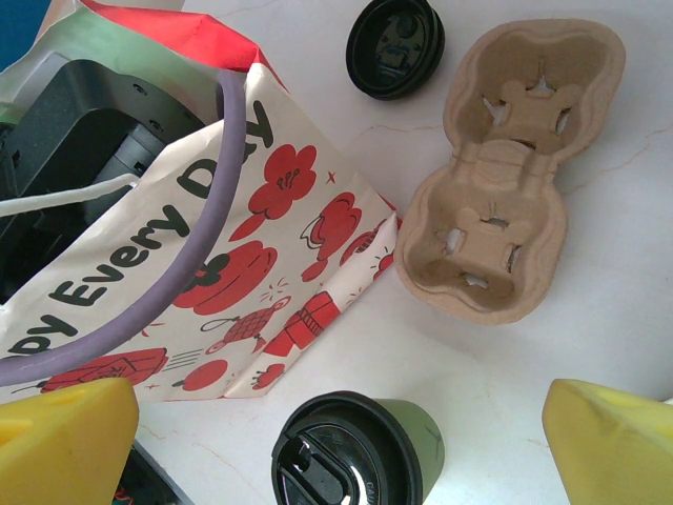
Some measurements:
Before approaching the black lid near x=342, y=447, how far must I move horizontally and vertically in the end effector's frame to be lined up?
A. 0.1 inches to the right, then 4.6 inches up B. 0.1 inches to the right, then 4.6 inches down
B.
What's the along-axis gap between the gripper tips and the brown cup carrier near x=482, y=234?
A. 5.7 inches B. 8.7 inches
B.
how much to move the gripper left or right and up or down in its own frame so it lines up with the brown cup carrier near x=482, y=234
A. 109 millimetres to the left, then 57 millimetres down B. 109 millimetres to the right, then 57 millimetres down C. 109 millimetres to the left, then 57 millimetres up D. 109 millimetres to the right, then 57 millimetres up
B.
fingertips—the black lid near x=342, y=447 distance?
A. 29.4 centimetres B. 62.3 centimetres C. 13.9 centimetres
C.
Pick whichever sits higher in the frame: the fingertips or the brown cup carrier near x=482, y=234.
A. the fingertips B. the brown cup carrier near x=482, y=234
B.
